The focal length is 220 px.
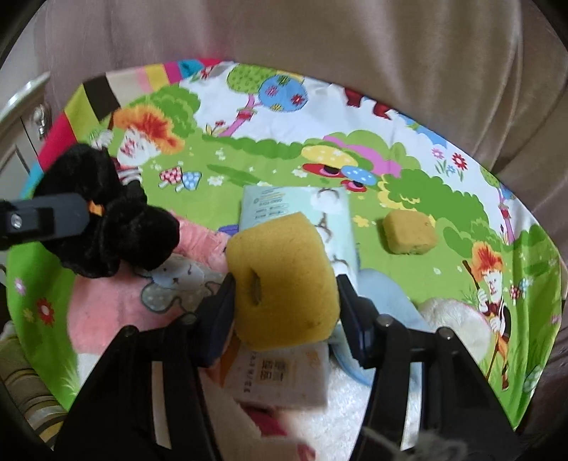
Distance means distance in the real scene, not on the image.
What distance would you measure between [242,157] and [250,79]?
0.224 m

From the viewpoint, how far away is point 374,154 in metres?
0.352

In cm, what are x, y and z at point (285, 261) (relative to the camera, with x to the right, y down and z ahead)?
(-0.1, 1.9, 10.1)

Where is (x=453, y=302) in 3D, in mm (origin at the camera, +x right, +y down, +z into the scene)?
(152, 75, 146)

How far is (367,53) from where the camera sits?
27.5 centimetres

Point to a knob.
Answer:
[41,117]

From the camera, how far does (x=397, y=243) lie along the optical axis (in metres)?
0.216

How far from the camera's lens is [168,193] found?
24.2 centimetres

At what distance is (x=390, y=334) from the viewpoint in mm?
65

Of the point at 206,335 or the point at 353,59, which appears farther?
the point at 353,59

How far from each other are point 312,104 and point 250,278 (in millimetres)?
384

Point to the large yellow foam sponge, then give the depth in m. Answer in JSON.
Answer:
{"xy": [282, 280], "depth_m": 0.098}

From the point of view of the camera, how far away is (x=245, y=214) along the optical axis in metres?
0.189

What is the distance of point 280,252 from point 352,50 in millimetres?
374

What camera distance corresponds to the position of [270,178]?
0.281 meters

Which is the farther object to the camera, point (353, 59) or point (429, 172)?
point (429, 172)

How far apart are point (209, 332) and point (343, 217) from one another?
0.130 meters

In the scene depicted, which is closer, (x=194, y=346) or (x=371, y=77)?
(x=194, y=346)

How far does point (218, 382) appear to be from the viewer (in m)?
0.103
